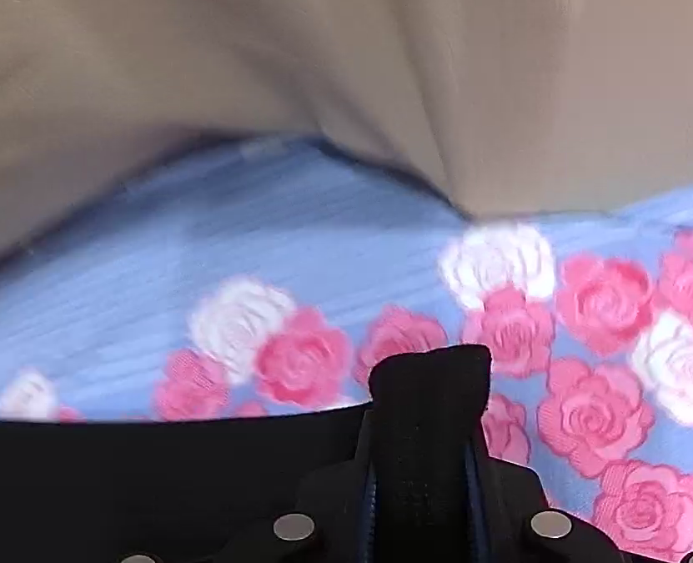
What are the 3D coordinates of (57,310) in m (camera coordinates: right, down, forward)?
(-0.143, 0.013, 0.224)

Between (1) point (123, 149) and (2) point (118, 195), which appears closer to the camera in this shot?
(1) point (123, 149)

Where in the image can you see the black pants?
(4,532)

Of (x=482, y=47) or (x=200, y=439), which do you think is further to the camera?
(x=200, y=439)

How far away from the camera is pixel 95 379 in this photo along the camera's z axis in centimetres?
19.5

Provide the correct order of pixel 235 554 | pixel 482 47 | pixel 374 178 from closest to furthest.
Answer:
pixel 235 554
pixel 482 47
pixel 374 178

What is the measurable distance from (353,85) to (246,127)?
5.6 cm

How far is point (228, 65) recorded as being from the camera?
0.157 metres

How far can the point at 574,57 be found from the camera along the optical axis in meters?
0.135

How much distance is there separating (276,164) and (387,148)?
7.1 cm

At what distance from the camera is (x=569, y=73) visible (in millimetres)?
141

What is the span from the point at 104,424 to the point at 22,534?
61 mm

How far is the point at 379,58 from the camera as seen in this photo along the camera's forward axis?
0.474ft

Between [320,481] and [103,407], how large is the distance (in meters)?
0.131

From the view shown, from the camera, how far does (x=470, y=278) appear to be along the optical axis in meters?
0.186

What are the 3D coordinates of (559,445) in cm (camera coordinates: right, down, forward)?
(6.5, 5.1, 14.3)

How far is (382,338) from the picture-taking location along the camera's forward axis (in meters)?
0.180

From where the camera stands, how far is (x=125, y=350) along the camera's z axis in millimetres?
200
